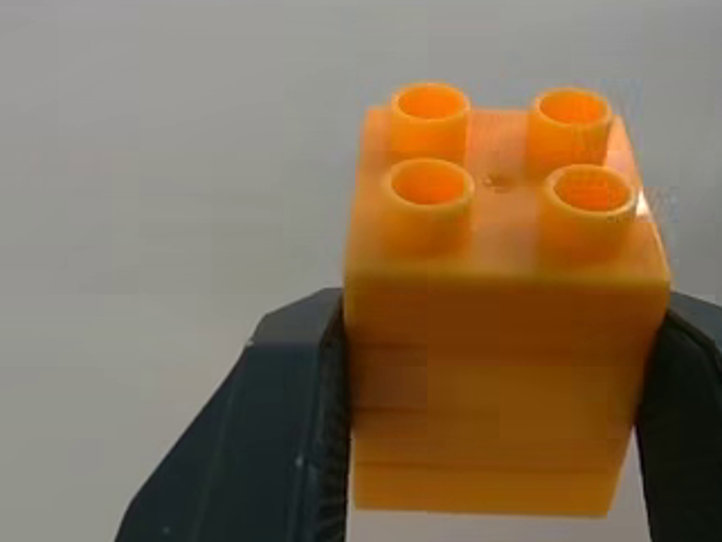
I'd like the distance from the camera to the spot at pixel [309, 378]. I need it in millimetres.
Looks like 79 millimetres.

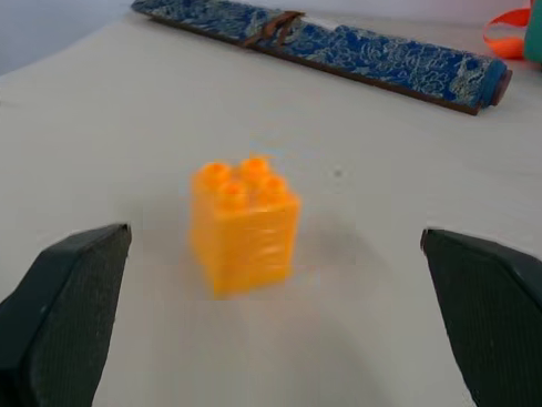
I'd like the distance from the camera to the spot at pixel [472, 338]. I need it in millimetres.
Looks like 81 millimetres.

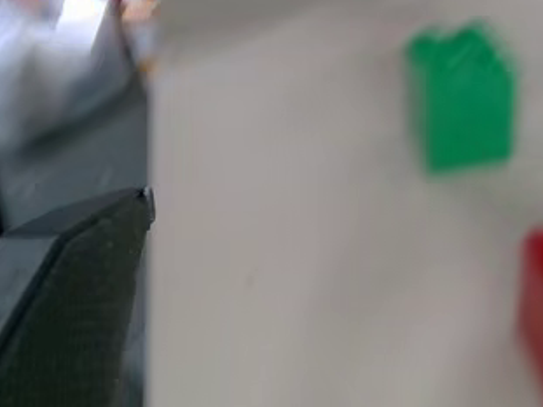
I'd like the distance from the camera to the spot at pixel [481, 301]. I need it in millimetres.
Looks like 202 millimetres.

